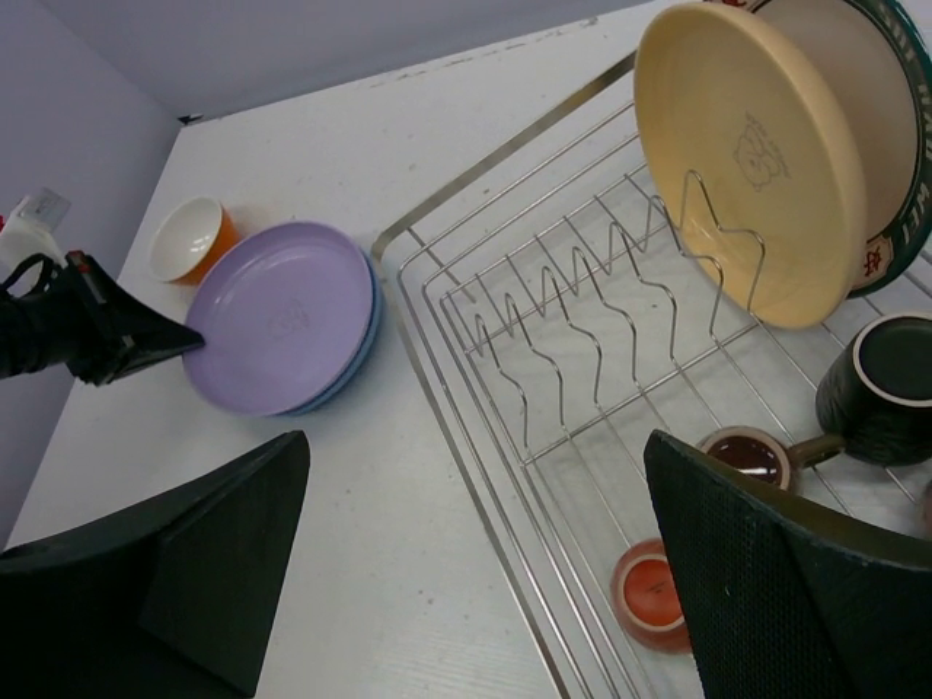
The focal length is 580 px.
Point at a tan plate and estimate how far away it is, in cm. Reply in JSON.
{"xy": [736, 108], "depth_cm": 32.6}
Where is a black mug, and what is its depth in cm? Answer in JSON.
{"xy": [875, 392], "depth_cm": 26.8}
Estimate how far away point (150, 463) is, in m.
0.624
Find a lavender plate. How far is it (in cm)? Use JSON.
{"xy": [280, 312], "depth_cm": 57.6}
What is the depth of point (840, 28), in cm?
27.3
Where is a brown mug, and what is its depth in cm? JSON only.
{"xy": [749, 450], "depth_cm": 27.6}
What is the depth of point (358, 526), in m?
0.482
